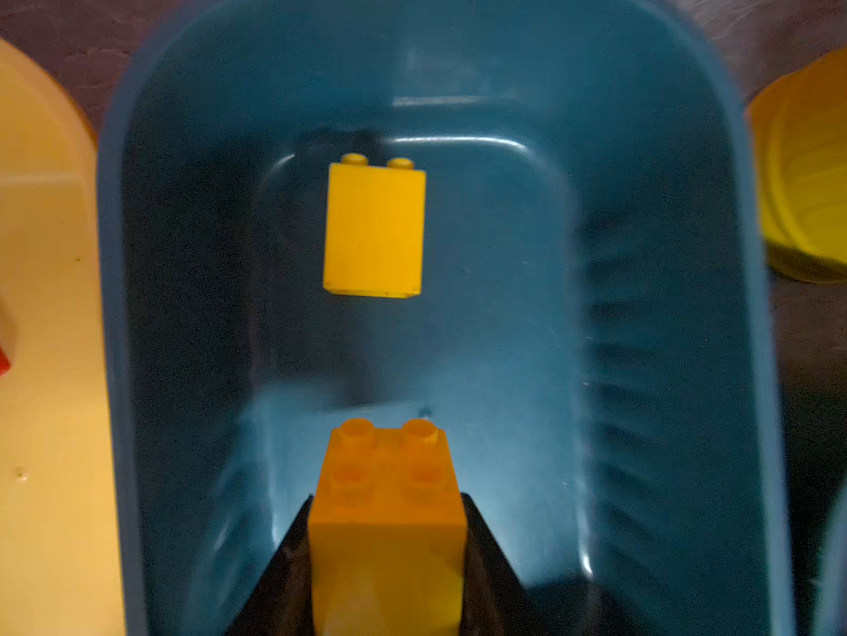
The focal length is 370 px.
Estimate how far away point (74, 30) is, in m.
0.15
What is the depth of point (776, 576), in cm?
9.6
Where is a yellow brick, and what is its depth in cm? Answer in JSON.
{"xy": [386, 525], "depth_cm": 7.3}
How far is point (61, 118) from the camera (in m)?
0.09
